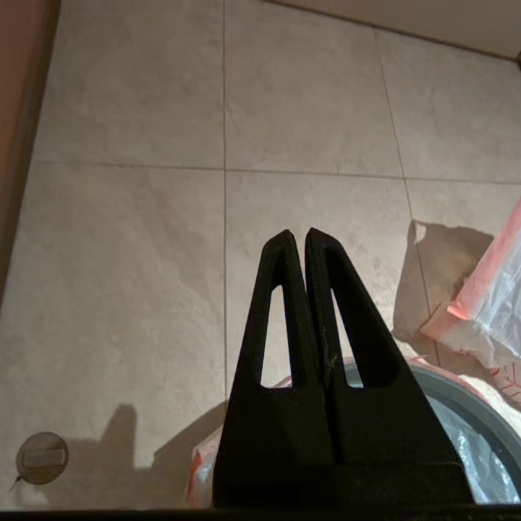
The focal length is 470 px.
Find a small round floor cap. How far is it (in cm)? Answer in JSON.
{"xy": [42, 458], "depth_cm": 57.7}
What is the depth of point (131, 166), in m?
0.775
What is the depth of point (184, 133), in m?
0.819
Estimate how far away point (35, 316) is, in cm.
65.1
